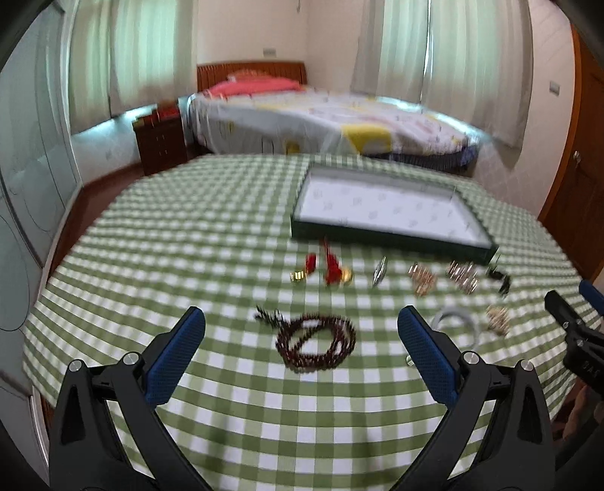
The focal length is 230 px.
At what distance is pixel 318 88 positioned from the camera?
7.836 feet

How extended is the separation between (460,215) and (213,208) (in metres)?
0.482

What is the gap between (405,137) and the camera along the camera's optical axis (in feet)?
2.535

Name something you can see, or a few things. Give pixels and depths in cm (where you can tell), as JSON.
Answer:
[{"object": "white bangle", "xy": [457, 321]}, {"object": "dark red bead necklace", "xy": [316, 342]}, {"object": "nightstand", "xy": [161, 145], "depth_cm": 168.1}]

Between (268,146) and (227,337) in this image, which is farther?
(268,146)

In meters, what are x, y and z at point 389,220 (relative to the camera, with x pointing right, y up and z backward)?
(0.146, 0.040, -0.373)

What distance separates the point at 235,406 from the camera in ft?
0.512

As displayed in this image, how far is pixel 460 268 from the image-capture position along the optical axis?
272mm

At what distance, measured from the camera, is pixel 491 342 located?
19.3 cm

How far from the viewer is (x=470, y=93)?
106.9 cm

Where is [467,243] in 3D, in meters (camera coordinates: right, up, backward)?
(0.243, 0.001, -0.280)

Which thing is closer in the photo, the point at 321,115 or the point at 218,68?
the point at 321,115

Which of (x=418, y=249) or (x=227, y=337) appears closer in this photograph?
(x=227, y=337)

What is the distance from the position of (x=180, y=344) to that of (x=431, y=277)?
295 mm

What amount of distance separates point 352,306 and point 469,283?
17.7cm

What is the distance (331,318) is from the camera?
230 mm

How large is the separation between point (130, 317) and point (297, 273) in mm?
213

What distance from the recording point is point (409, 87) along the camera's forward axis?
1449 millimetres
